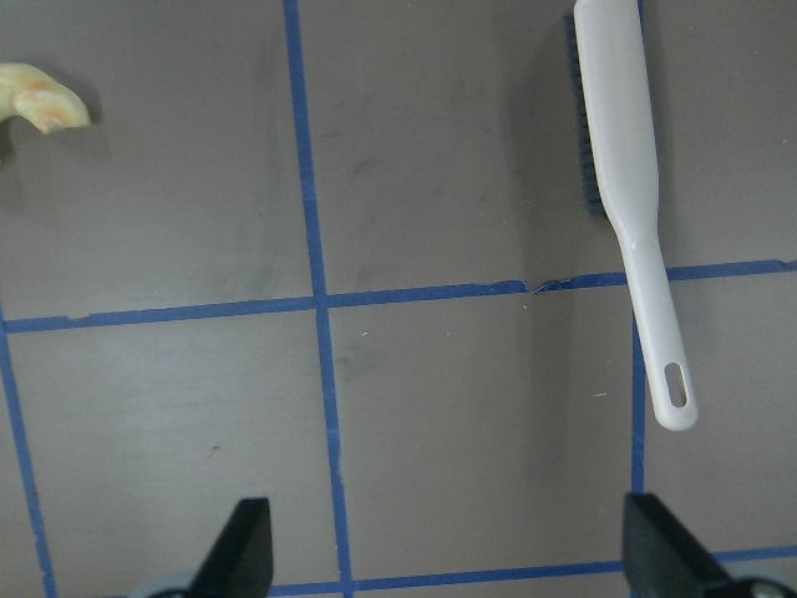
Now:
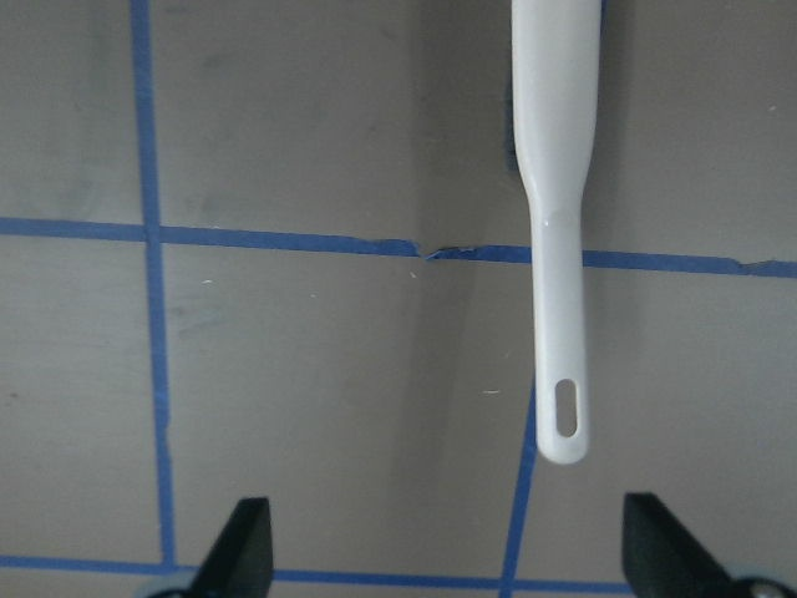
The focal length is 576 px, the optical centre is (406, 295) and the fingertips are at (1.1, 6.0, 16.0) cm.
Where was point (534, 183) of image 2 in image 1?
[619, 218]
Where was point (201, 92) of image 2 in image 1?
[351, 191]
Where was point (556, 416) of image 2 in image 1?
[668, 392]
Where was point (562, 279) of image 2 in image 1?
[654, 287]
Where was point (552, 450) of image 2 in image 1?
[669, 420]
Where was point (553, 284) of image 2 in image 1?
[648, 291]
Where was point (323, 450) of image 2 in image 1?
[466, 462]
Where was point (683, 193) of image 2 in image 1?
[727, 214]
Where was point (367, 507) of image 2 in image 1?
[507, 508]
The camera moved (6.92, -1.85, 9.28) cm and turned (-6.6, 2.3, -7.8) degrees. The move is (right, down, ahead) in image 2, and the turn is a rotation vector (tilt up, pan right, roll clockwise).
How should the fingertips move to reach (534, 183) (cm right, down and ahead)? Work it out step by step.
In image 1: (619, 218)
Lens distortion: small
Without the rotation = (619, 218) rotated by (6.6, -2.3, 7.8) degrees = (610, 179)
Shift in x = 610 - 534 = 76 px
Pixels from centre = 610 - 406 = 204 px
Depth = (focal length · move right - pixels from centre · move ahead) / shift = (576 · 6.92 - 204 · 9.28) / 76 = (3985.92 - 1893.12) / 76 = 2092.8 / 76 = 27.5 cm
Right of the camera = (x - centre x) · depth / focal length = (534 - 406) · 27.5 / 576 = 6.1 cm
Down from the camera = (y - centre y) · depth / focal length = (183 - 295) · 27.5 / 576 = -5.3 cm
From the fingertips = (right, down, depth) - fingertips = (6.1, -5.3, 27.5) - (1.1, 6.0, 16.0) = (5.0, -11.3, 11.5) cm
Between the fingers? no
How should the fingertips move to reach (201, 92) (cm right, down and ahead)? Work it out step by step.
In image 1: (351, 191)
Lens distortion: small
Without the rotation = (351, 191) rotated by (6.6, -2.3, 7.8) degrees = (345, 112)
Shift in x = 345 - 201 = 144 px
Pixels from centre = 345 - 406 = -61 px
Depth = (focal length · move right - pixels from centre · move ahead) / shift = (576 · 6.92 - (-61) · 9.28) / 144 = (3985.92 - (-566.08)) / 144 = 4552 / 144 = 31.6 cm
Right of the camera = (x - centre x) · depth / focal length = (201 - 406) · 31.6 / 576 = -11.2 cm
Down from the camera = (y - centre y) · depth / focal length = (92 - 295) · 31.6 / 576 = -11.1 cm
From the fingertips = (right, down, depth) - fingertips = (-11.2, -11.1, 31.6) - (1.1, 6.0, 16.0) = (-12.3, -17.1, 15.6) cm
Between the fingers? no
